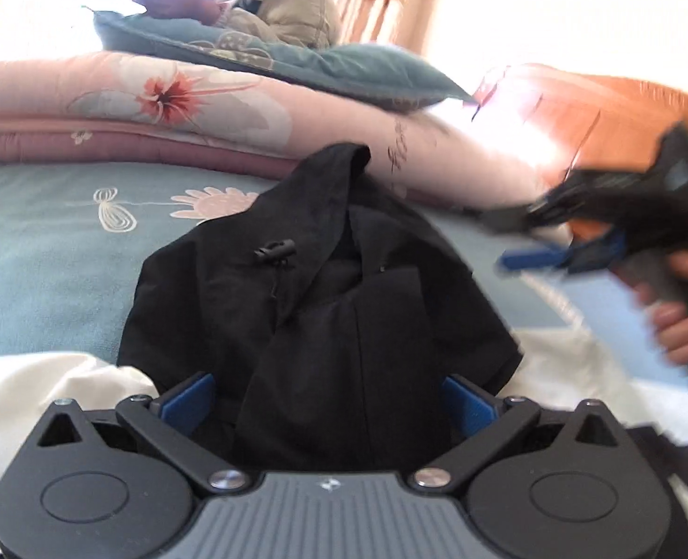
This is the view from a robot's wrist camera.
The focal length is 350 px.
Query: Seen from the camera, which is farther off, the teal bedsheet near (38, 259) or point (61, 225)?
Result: Point (61, 225) is deeper.
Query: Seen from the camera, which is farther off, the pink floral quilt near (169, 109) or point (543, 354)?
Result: The pink floral quilt near (169, 109) is deeper.
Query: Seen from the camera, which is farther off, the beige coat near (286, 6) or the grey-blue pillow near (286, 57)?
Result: The beige coat is deeper.
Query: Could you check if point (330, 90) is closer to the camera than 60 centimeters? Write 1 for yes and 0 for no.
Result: 1
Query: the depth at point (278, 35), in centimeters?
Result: 53.0 centimeters.
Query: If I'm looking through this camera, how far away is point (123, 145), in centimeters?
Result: That's 37.7 centimeters.
